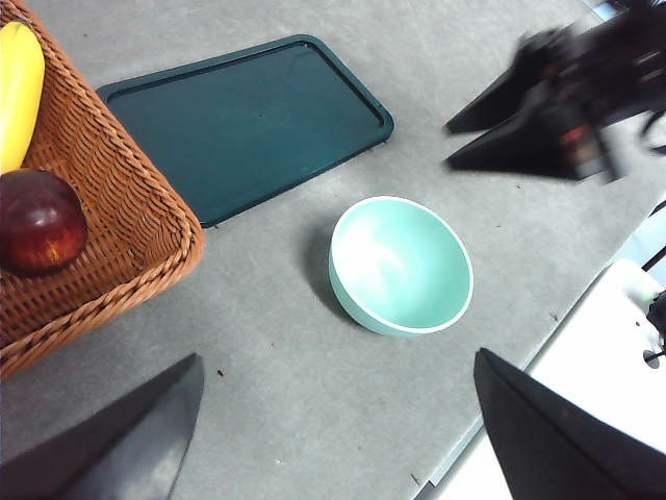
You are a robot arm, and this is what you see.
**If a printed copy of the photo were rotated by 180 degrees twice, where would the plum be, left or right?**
left

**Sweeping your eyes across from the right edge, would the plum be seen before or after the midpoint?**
after

